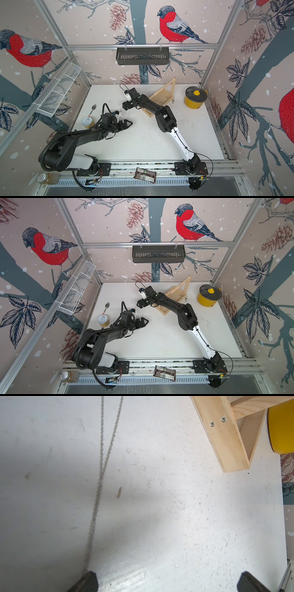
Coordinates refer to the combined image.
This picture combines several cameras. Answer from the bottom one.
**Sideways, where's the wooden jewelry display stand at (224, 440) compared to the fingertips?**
0.075 meters to the right

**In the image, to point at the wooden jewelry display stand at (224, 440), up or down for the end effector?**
up

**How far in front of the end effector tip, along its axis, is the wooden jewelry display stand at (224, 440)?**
approximately 0.139 meters

